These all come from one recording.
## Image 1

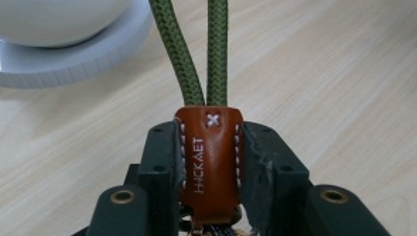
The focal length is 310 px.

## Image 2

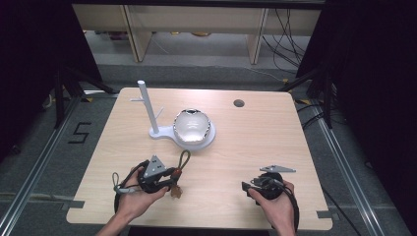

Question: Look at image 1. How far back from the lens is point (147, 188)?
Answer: Looks like 70 millimetres.

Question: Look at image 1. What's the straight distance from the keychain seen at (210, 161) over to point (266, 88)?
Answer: 144 millimetres

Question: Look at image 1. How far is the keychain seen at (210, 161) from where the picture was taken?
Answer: Maybe 90 millimetres.

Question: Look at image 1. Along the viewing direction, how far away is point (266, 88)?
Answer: I'd say 224 millimetres.

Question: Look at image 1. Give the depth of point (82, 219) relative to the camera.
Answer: Point (82, 219) sits about 159 millimetres away.

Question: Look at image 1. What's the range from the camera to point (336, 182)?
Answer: Point (336, 182) sits about 183 millimetres away.

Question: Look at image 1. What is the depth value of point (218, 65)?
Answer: Close to 94 millimetres.

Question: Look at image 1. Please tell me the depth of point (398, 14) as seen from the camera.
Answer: 285 millimetres from the camera.

